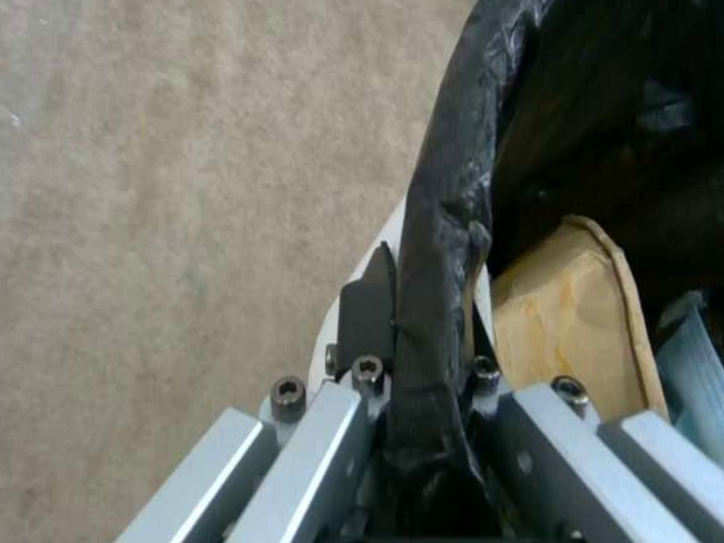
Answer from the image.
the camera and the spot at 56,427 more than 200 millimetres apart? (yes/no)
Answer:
Yes.
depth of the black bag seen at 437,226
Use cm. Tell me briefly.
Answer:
From the lens, the black bag seen at 437,226 is about 10.2 centimetres away.
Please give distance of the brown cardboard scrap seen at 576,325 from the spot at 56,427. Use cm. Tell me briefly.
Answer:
From the brown cardboard scrap seen at 576,325 to the spot at 56,427 it is 49.5 centimetres.
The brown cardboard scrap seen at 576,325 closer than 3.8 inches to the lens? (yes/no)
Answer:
No.
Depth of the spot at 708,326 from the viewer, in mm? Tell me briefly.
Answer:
In this image, the depth of the spot at 708,326 is roughly 190 millimetres.
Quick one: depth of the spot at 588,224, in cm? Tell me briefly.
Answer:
The distance between the lens and the spot at 588,224 is 20.4 centimetres.
